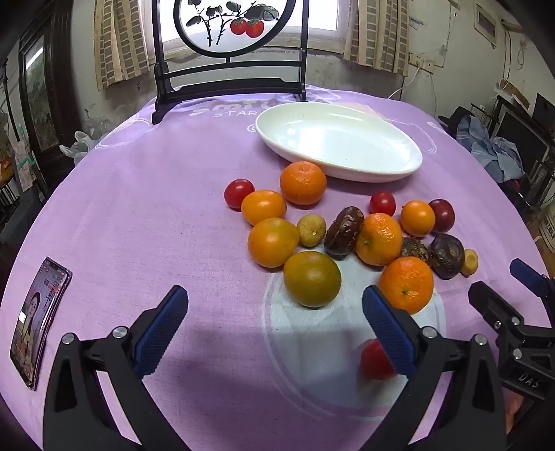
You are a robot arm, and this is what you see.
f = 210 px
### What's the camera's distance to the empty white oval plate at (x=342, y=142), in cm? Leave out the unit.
30.3

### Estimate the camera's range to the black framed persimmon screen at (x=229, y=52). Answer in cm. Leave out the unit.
34.9

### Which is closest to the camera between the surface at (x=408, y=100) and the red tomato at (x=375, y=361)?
red tomato at (x=375, y=361)

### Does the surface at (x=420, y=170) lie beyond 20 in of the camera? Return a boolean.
false

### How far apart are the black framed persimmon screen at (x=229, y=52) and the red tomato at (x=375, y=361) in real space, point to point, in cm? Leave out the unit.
56.0

